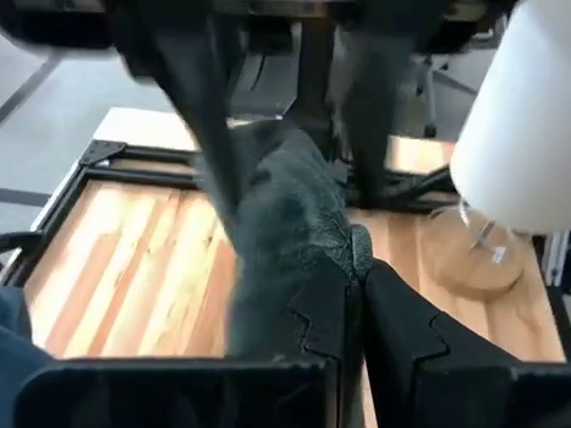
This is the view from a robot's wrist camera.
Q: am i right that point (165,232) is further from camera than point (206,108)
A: Yes
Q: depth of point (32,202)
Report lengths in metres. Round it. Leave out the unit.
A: 1.75
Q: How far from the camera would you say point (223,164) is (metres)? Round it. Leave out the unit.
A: 0.12
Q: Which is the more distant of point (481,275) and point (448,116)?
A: point (448,116)
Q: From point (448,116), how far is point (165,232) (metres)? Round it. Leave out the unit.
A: 1.87
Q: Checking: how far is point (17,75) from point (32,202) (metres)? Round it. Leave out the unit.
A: 1.04
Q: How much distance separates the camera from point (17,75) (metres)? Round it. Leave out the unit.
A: 2.34
